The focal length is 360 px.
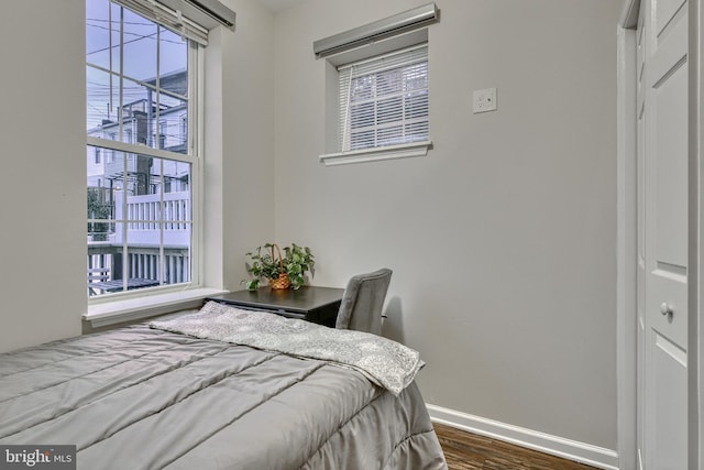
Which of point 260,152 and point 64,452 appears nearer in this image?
point 64,452

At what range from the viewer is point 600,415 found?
1.76 m

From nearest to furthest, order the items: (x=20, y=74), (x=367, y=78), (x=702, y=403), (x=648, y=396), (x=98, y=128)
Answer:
(x=702, y=403) → (x=648, y=396) → (x=20, y=74) → (x=98, y=128) → (x=367, y=78)

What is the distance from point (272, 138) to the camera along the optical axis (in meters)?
2.79

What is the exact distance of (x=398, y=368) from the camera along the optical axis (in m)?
1.29

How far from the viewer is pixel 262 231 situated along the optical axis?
2.73 meters

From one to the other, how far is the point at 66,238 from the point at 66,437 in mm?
1147

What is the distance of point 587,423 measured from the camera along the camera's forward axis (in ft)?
5.86

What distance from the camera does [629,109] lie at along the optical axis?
163 centimetres

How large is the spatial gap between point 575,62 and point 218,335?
2.14 metres

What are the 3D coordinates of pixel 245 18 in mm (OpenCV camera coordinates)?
(-755, -1542, 2561)

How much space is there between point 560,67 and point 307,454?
2.05 m

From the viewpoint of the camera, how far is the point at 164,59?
2.28 metres

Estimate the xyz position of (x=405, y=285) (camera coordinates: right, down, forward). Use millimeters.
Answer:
(337, 319, 2270)

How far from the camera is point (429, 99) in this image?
2199mm

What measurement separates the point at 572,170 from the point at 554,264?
49 cm

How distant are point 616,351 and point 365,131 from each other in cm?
196

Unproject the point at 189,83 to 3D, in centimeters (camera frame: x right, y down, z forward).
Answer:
(-109, -102, 242)

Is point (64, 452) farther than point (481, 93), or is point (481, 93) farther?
point (481, 93)

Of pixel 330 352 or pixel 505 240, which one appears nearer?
pixel 330 352

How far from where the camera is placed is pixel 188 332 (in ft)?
5.10

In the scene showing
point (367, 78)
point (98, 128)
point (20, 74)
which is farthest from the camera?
point (367, 78)

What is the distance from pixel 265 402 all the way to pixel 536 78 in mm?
1975
